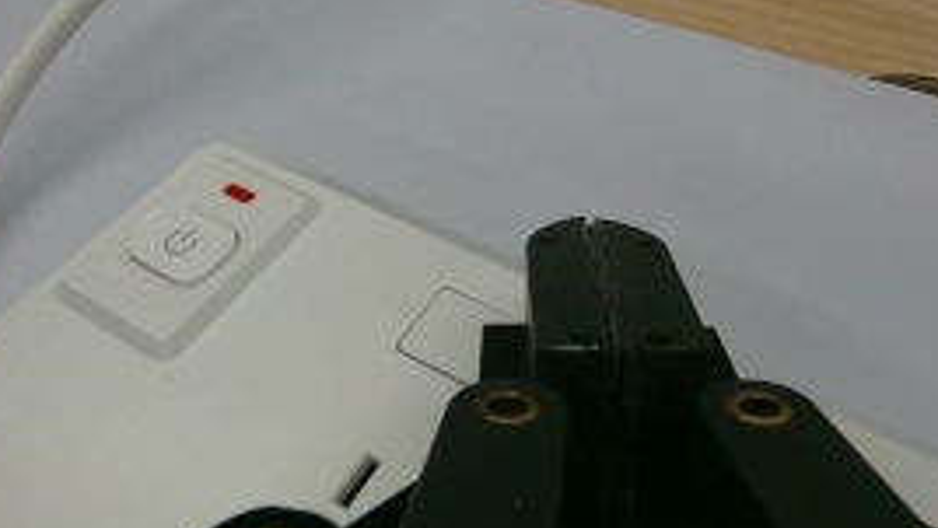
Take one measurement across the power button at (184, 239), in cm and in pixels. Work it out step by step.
True span ≈ 1.3 cm
Edges: (165, 279), (198, 213)
Apparent span = √((198 - 165)² + (279 - 213)²) = 74 px
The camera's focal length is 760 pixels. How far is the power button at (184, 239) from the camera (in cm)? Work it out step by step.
Distance = focal length × true span / apparent span = 760 × 1.3 / 74 = 13.4 cm
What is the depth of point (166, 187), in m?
0.14
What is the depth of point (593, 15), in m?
0.21
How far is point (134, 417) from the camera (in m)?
0.11
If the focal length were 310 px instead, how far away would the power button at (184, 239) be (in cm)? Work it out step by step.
Distance = focal length × true span / apparent span = 310 × 1.3 / 74 = 5.4 cm
